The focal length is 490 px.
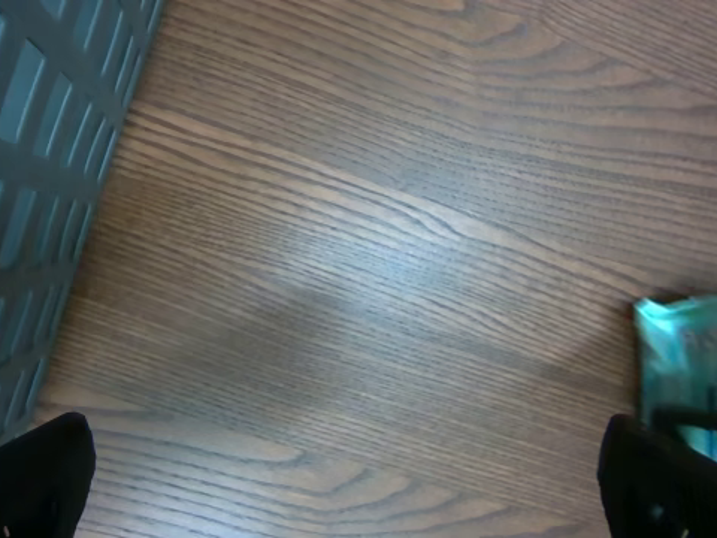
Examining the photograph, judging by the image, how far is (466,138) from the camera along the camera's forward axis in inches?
11.57

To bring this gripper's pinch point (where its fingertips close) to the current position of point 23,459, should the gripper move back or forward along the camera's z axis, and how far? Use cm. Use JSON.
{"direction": "back", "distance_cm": 2.4}

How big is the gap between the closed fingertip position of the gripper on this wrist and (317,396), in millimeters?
194

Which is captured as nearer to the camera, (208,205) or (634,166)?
(208,205)

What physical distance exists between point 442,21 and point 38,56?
228 millimetres

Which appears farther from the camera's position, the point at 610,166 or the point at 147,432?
the point at 610,166

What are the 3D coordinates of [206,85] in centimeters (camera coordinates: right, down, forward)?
(-8.6, -10.4, 27.1)

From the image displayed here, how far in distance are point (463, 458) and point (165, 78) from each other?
0.283m

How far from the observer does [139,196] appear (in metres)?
0.267

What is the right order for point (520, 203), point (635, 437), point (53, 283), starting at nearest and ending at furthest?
point (635, 437)
point (53, 283)
point (520, 203)

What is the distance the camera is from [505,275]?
0.299 meters

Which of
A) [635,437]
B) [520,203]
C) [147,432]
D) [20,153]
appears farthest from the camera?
[520,203]

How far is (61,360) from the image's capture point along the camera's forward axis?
26.3 cm

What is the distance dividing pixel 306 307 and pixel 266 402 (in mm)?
60

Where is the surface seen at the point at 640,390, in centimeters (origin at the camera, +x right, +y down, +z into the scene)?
(17.9, 7.8, 31.4)

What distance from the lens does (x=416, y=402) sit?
0.959 feet

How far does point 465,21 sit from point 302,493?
11.71 inches

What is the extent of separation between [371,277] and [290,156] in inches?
3.32

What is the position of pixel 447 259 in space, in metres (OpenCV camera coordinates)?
(0.053, -0.006, 0.294)

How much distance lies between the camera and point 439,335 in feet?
0.964

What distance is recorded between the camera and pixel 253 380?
10.95 inches

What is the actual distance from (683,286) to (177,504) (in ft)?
1.114

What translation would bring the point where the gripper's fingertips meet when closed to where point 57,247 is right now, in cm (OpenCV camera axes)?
(-12.8, -4.4, 11.2)

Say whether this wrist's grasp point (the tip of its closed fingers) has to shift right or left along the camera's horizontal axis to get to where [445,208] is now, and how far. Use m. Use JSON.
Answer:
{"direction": "right", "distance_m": 0.057}

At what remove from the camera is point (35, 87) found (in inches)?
5.47

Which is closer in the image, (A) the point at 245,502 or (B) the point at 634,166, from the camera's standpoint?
(A) the point at 245,502

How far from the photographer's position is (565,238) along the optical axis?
304 millimetres
